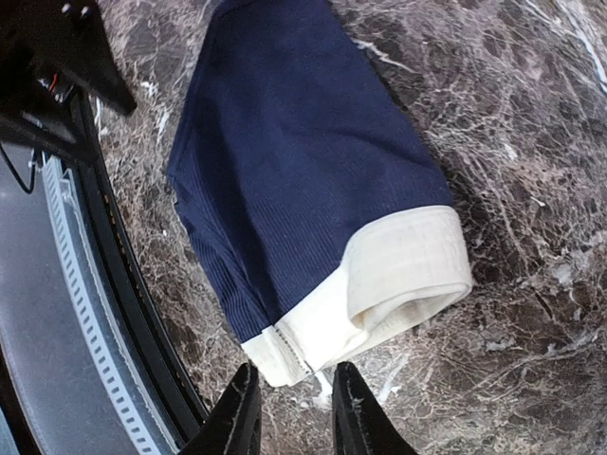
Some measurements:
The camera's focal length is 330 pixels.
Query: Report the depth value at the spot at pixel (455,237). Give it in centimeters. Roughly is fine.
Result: About 12 cm.
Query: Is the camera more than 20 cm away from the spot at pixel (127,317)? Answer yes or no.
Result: yes
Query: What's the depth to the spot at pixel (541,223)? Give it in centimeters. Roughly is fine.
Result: Maybe 13 cm.
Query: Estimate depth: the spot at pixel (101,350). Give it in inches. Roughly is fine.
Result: Its depth is about 10 in.
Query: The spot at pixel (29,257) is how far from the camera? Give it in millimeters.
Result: About 346 mm.
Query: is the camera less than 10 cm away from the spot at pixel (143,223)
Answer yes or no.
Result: no
